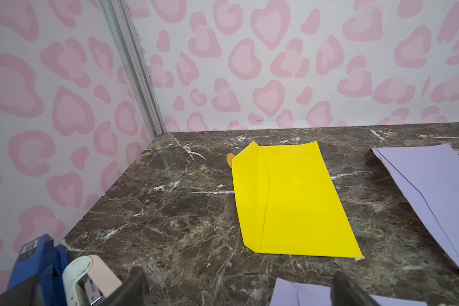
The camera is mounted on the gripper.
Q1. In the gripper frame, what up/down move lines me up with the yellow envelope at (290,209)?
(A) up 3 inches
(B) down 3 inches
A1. B

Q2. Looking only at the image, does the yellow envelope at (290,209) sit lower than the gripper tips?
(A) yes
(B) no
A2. B

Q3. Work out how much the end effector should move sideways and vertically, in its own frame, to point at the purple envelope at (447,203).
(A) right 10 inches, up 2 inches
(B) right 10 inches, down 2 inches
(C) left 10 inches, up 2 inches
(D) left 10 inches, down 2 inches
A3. B

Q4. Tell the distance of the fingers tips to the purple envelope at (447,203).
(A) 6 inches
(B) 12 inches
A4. B

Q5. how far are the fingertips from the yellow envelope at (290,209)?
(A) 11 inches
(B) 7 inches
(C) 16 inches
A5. B

